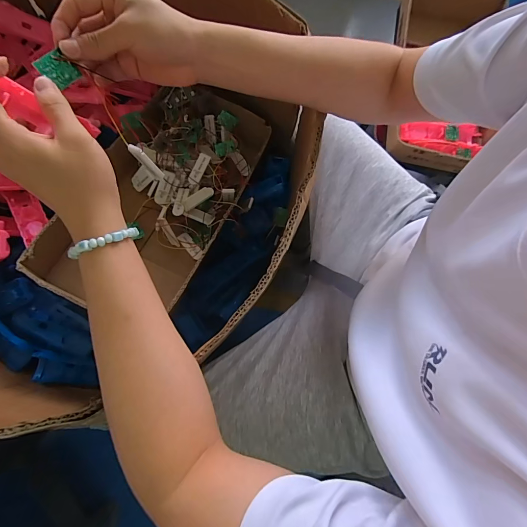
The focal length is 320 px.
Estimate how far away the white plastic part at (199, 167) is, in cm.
57.8
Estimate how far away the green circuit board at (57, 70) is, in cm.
27.5
